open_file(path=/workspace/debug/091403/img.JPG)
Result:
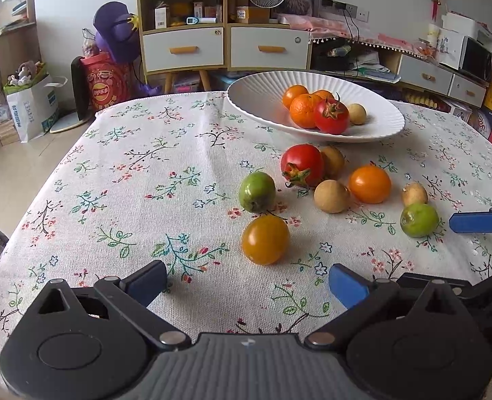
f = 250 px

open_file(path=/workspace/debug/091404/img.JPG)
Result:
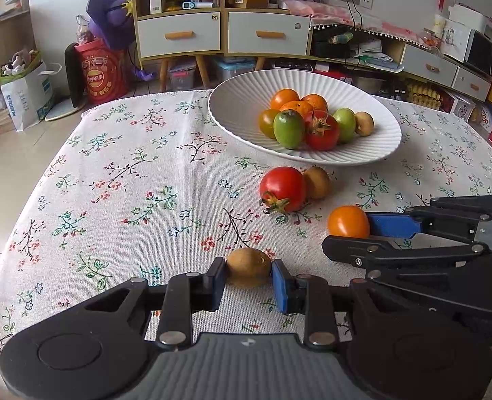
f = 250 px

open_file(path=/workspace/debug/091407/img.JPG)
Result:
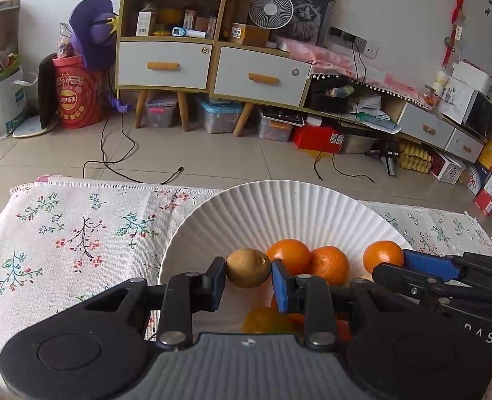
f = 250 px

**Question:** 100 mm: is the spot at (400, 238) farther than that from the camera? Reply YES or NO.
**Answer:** YES

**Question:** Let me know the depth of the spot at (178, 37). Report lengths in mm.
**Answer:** 765 mm

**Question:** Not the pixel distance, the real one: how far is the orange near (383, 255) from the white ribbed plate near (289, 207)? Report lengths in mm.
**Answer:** 91 mm

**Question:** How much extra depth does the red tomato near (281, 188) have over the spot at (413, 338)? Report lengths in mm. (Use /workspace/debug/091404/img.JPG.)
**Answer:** 136 mm

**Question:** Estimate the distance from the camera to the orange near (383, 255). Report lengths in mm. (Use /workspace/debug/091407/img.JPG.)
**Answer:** 167 mm

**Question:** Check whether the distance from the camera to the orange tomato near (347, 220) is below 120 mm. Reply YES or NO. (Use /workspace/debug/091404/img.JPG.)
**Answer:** NO

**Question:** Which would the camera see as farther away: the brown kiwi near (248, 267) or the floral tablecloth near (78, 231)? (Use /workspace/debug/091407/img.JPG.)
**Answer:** the floral tablecloth

